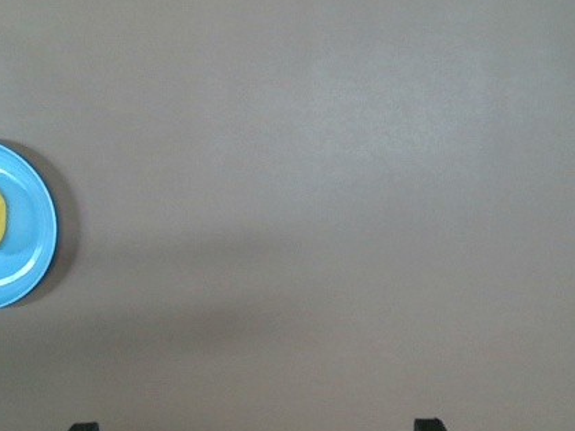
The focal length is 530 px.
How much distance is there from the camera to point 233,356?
63.4cm

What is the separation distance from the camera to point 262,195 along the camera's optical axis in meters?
0.616

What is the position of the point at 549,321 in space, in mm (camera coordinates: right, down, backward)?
(313, 127, -623)

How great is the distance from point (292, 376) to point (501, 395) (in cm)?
25.5

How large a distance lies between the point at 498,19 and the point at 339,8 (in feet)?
0.584

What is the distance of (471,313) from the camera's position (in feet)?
2.046

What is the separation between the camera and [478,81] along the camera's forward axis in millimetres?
600

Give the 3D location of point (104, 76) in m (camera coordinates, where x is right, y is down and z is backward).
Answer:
(-0.207, -0.157, -0.608)

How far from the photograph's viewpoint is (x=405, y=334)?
24.70 inches

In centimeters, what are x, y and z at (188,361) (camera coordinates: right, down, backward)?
(-11.9, 17.7, -63.6)

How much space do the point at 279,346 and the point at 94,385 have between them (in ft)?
0.759

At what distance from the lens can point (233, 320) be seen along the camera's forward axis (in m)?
0.630

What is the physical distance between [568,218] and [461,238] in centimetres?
12.7

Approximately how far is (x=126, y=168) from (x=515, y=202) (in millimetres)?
451

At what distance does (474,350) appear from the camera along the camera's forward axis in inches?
24.71

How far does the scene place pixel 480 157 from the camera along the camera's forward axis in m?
0.608

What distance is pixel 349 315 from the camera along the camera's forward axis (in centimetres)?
62.7

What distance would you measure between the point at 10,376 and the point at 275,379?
0.324 m
